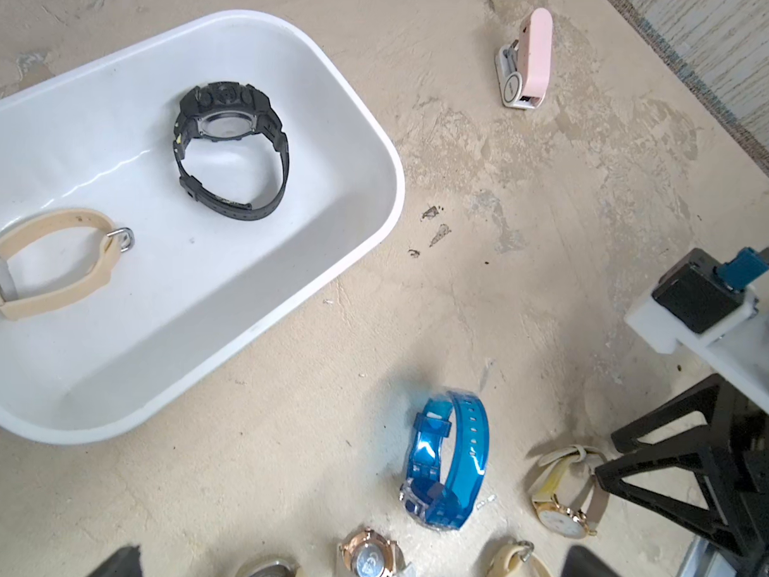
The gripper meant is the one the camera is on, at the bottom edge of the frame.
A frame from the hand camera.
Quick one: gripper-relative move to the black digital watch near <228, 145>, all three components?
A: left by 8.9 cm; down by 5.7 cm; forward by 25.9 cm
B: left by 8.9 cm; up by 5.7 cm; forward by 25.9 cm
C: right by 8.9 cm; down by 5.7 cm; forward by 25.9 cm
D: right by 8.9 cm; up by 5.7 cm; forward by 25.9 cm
B
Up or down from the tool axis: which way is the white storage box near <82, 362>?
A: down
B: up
A
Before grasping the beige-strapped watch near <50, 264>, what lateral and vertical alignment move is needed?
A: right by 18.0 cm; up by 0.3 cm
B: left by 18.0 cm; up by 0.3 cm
B
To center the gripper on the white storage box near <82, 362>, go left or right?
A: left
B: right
A
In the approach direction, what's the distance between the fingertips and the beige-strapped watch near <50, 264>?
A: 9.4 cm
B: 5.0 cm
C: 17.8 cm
C
